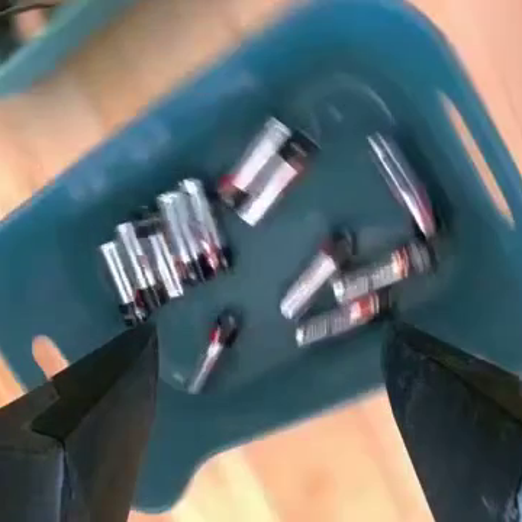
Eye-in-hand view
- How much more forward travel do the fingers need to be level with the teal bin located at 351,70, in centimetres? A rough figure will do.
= 12
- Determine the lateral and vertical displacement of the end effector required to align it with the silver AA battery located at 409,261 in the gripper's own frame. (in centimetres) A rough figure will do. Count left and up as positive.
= -8, -2
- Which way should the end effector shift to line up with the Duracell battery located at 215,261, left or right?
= left
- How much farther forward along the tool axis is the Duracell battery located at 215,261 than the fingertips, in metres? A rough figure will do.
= 0.13
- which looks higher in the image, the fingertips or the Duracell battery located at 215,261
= the Duracell battery located at 215,261
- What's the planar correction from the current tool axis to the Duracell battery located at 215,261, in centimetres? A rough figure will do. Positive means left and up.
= 1, -3
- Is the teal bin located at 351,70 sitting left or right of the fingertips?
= right
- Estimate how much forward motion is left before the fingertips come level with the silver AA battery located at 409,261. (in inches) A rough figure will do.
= 4
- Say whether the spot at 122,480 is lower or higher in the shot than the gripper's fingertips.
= lower
